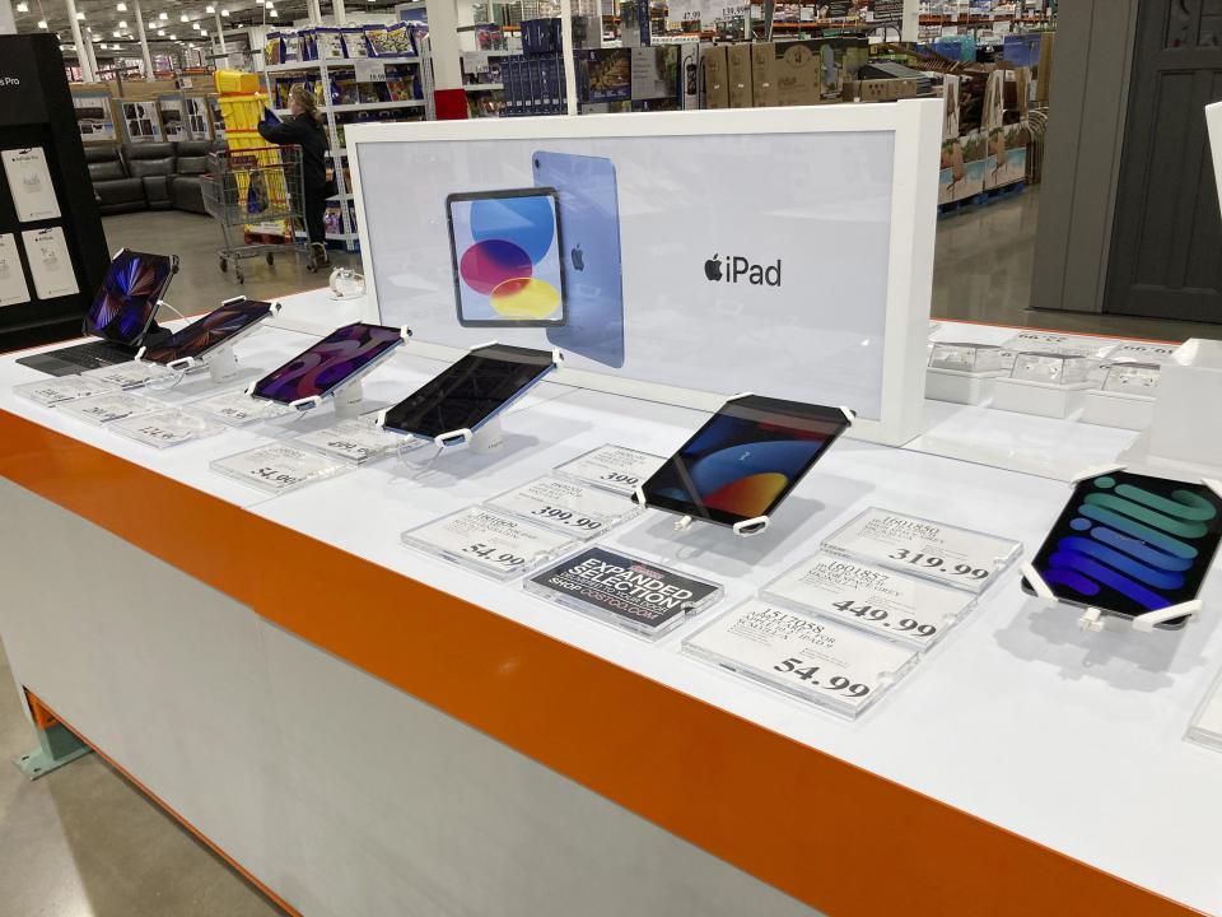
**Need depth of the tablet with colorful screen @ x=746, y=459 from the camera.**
1.46 metres

